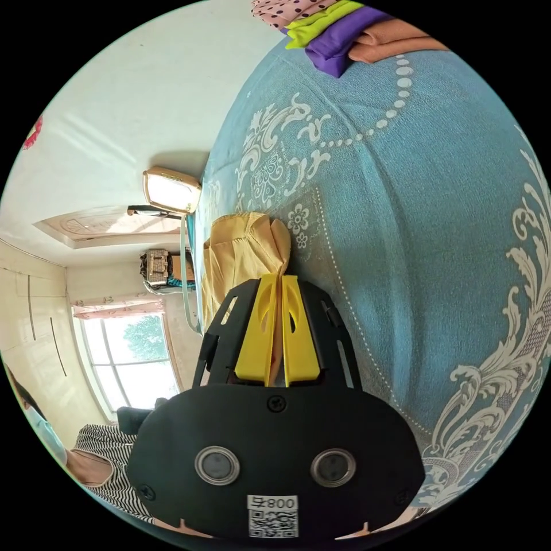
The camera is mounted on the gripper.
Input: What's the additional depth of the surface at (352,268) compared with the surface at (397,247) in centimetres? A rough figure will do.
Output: 3 centimetres.
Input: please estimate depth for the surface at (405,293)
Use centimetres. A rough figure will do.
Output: 9 centimetres.
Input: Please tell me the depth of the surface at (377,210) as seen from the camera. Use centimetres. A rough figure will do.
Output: 10 centimetres.
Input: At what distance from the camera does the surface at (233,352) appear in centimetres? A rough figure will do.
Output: 7 centimetres.
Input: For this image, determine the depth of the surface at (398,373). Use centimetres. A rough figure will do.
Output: 9 centimetres.
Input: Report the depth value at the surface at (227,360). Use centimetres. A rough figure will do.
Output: 6 centimetres.
